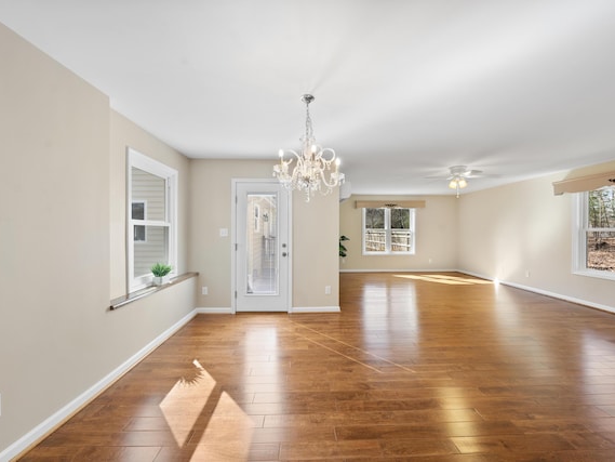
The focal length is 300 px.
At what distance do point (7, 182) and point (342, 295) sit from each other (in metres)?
5.03

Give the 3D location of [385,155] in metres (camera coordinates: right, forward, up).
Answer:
(1.13, 4.33, 1.10)

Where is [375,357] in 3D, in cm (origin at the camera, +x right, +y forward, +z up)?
(69, 302, -128)

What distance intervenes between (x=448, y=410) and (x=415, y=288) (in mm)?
4597

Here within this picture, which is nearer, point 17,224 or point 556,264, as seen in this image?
point 17,224

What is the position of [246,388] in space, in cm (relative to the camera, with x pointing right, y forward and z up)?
(-49, 242, -128)

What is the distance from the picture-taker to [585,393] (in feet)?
7.69

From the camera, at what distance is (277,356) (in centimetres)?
303

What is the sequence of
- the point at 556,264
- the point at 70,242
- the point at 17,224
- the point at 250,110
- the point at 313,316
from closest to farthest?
the point at 17,224
the point at 70,242
the point at 250,110
the point at 313,316
the point at 556,264

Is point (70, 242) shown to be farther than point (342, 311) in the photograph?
No

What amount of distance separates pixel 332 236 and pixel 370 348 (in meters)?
1.86

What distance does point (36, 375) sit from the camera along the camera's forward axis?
180 cm

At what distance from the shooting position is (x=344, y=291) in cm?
624

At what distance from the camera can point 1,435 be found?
160 centimetres

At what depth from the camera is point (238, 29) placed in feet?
5.32

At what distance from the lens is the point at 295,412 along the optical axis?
2108 mm

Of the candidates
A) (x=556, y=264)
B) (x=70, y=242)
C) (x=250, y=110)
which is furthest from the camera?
(x=556, y=264)

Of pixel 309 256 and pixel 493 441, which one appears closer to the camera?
pixel 493 441

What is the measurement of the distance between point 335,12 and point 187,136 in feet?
8.22

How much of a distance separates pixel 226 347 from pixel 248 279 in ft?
4.77

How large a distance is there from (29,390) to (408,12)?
2964mm

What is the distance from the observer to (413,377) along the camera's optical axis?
8.57ft

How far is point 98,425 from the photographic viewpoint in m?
1.98
